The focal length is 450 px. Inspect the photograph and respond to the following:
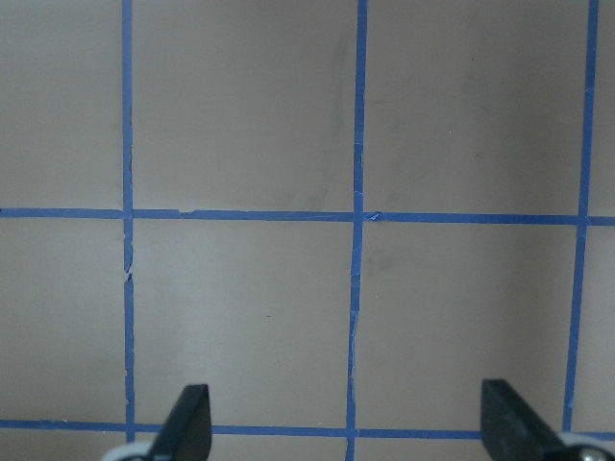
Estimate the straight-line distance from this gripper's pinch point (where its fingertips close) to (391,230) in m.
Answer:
0.326

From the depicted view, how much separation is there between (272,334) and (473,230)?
240 mm

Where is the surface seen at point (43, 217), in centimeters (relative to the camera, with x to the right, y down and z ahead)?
(-28.3, -1.6, 47.6)

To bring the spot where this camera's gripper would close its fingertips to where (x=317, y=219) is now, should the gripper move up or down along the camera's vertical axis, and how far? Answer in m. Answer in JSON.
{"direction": "up", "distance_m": 0.071}

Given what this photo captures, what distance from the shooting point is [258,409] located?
487 millimetres

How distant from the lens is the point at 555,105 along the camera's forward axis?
0.460 meters

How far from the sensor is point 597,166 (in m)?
0.464

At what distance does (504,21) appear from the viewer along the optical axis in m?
0.455

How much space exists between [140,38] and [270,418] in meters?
0.426

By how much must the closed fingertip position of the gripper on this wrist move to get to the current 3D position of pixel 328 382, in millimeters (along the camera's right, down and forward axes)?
(9, 106, 323)

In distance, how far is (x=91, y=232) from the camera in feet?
1.561

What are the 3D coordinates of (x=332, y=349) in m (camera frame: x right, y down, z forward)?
(0.025, 0.126, 0.481)

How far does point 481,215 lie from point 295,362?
0.829 ft

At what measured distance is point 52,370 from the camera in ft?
1.594

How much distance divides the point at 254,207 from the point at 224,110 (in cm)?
10.6

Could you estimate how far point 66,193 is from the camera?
474 mm

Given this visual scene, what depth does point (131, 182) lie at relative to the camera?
0.473 meters

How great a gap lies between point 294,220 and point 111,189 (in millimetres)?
196

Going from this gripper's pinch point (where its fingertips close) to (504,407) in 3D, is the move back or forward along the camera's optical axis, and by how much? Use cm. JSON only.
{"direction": "back", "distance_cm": 3.3}

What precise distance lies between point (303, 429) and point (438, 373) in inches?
6.29

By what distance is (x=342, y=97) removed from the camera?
463 millimetres

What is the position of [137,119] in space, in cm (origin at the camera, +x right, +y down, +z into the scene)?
(-17.9, -11.8, 46.7)
